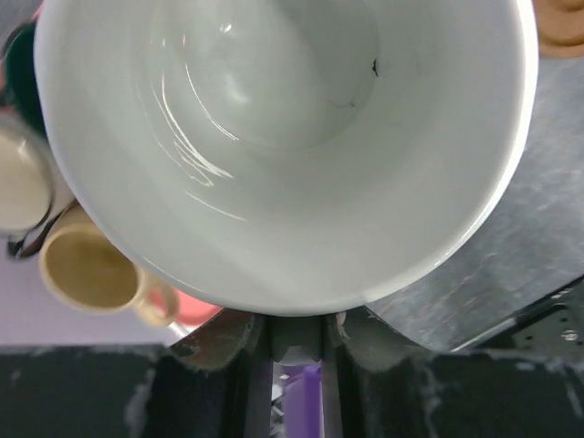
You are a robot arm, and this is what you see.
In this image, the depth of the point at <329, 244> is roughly 10.3 centimetres.
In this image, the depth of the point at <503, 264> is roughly 40.3 centimetres.
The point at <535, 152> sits 35.5 centimetres from the camera.
